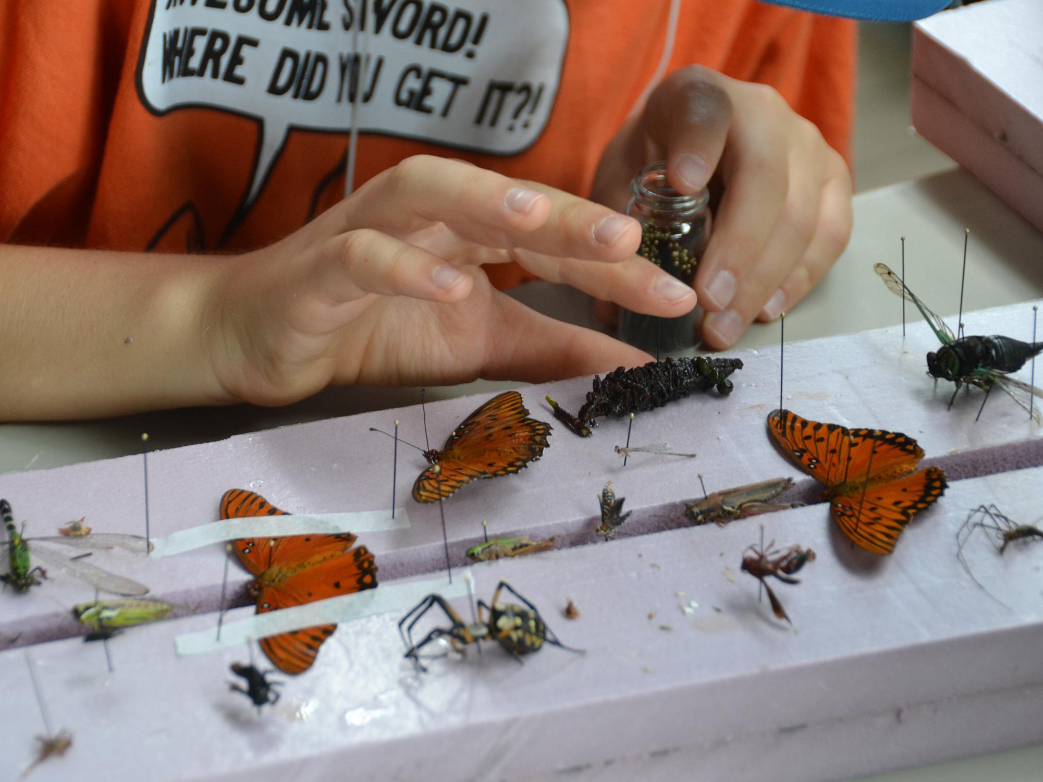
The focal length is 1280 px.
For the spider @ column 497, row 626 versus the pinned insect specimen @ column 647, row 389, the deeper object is the pinned insect specimen.
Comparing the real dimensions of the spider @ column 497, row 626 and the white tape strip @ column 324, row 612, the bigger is the white tape strip.
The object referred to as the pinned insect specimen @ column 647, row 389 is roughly 6.0 centimetres long.
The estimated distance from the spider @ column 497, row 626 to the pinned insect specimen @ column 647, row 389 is 10.1 centimetres.
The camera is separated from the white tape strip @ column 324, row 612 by 34.8 centimetres.
